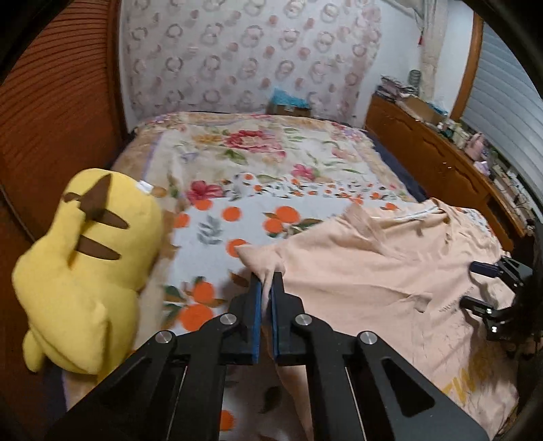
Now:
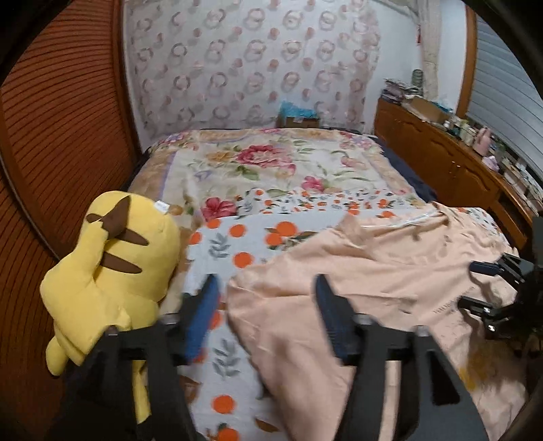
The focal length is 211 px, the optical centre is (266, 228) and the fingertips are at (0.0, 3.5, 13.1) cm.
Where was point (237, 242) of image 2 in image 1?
[231, 226]
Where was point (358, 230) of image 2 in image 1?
[366, 221]
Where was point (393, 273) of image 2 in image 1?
[399, 269]
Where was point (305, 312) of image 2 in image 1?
[314, 307]
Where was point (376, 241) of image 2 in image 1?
[383, 233]
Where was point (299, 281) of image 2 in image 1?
[306, 272]
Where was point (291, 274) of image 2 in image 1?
[297, 265]
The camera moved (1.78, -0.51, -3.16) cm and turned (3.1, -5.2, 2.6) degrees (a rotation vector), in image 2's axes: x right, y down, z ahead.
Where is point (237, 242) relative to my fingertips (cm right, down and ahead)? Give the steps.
In image 1: (231, 226)
Lens distortion: small
Without the rotation = (231, 226) rotated by (-3.1, 5.2, -2.6) degrees = (251, 239)
Shift in x = 251 - 237 = 14 px
Pixels from centre = 251 - 266 = -15 px
Depth = (focal length * move right - pixels from centre * move ahead) / shift = (211 * 1.78 - (-15) * (-3.16)) / 14 = (375.58 - 47.4) / 14 = 328.18 / 14 = 23.4 cm
Right of the camera = (x - centre x) * depth / focal length = (237 - 266) * 23.4 / 211 = -3.2 cm
Down from the camera = (y - centre y) * depth / focal length = (242 - 228) * 23.4 / 211 = 1.6 cm
Offset = (right, down, depth) - fingertips = (-3.2, 1.6, 23.4) - (0.0, 3.5, 13.1) = (-3.2, -1.9, 10.3) cm
Between the fingers? no
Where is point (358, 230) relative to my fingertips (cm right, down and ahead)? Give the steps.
In image 1: (366, 221)
Lens distortion: small
Without the rotation = (366, 221) rotated by (-3.1, 5.2, -2.6) degrees = (390, 227)
Shift in x = 390 - 358 = 32 px
Pixels from centre = 390 - 266 = 124 px
Depth = (focal length * move right - pixels from centre * move ahead) / shift = (211 * 1.78 - 124 * (-3.16)) / 32 = (375.58 - (-391.84)) / 32 = 767.42 / 32 = 24.0 cm
Right of the camera ~ 11.2 cm
Down from the camera ~ 0.3 cm
Offset = (right, down, depth) - fingertips = (11.2, 0.3, 24.0) - (0.0, 3.5, 13.1) = (11.2, -3.2, 10.9) cm
Between the fingers? no
